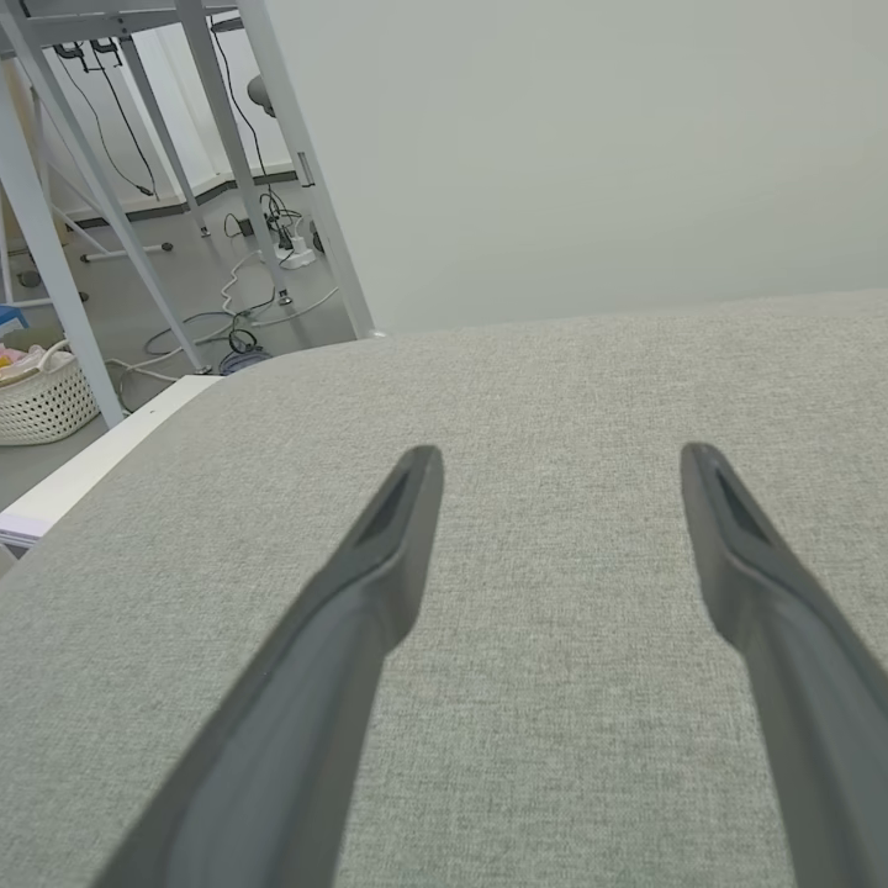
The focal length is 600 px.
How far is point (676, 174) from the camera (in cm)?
58.6
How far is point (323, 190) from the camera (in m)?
0.655
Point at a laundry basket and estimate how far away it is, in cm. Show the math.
Location: (28, 411)
Endpoints: (8, 382), (40, 443)
Apparent span = sqrt((40 - 8)^2 + (443 - 382)^2) = 69 px
Real span ≈ 13.1 cm
Depth = focal length * real span / apparent span = 600 * 13.1 / 69 = 113.9 cm
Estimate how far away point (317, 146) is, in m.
0.625
